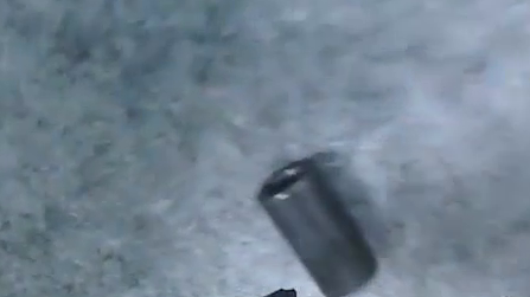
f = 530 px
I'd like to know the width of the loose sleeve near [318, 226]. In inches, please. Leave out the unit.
0.7
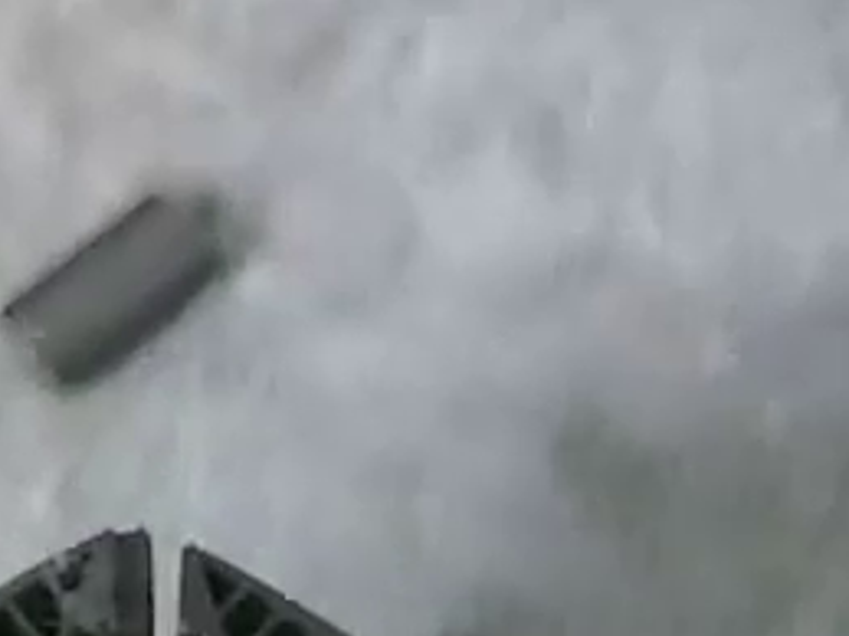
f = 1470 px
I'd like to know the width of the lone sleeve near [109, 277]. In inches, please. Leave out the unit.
0.7
